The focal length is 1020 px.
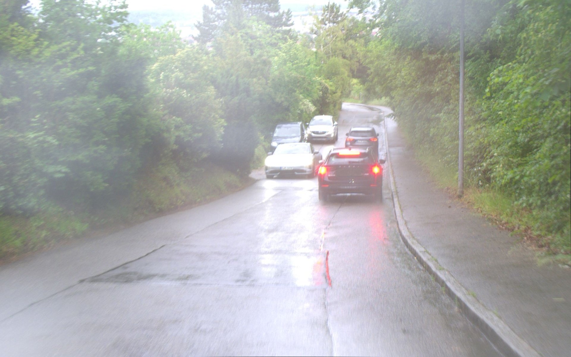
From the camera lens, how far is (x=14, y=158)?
14.5m

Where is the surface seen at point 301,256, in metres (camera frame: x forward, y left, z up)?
(13.98, -0.24, -1.11)

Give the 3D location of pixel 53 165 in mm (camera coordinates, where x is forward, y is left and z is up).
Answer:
(16012, 3621, 148)

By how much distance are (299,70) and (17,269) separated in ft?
159

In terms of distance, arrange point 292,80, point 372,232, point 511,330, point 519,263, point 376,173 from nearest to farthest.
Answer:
point 511,330 → point 519,263 → point 372,232 → point 376,173 → point 292,80

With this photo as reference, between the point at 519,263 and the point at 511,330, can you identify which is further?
the point at 519,263

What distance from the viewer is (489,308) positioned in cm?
890

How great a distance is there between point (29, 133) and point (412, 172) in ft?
82.2

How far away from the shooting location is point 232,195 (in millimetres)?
27833

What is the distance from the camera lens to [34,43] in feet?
55.0

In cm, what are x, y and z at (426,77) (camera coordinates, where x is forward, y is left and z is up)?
(3955, -553, 374)

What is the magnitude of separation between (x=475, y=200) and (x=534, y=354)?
16.7 meters

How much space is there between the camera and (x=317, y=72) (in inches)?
2840

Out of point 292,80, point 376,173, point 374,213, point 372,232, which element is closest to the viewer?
point 372,232

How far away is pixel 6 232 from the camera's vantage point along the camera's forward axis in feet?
41.2

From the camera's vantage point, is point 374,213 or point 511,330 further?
point 374,213

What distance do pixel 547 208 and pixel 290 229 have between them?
440 centimetres

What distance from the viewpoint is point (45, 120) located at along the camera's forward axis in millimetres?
16991

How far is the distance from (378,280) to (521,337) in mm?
4184

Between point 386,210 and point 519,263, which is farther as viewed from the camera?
point 386,210

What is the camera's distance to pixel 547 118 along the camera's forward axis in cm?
1390

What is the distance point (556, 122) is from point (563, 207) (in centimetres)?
132

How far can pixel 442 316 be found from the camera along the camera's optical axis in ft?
30.4
